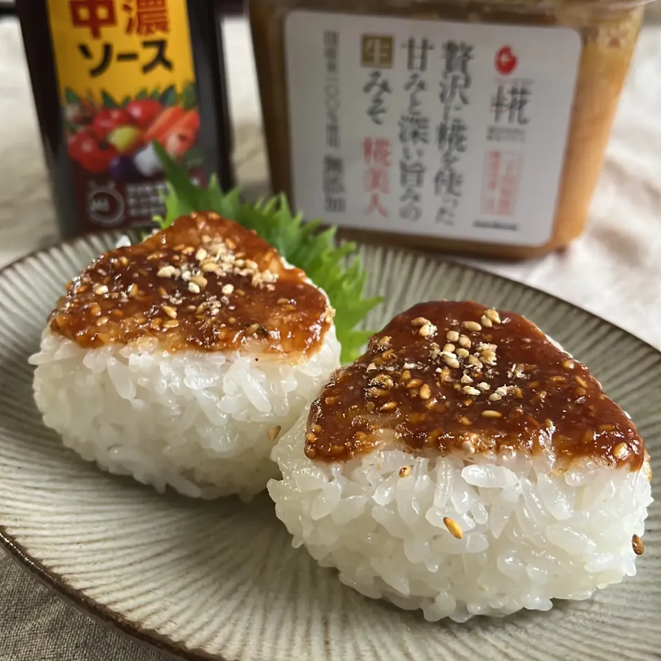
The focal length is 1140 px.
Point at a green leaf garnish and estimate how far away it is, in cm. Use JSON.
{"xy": [286, 242], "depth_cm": 29.3}
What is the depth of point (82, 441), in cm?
24.5
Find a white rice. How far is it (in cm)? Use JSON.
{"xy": [491, 515], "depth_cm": 21.4}
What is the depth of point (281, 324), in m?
0.245
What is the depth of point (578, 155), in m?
0.311
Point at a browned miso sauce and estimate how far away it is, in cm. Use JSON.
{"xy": [467, 392], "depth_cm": 22.3}
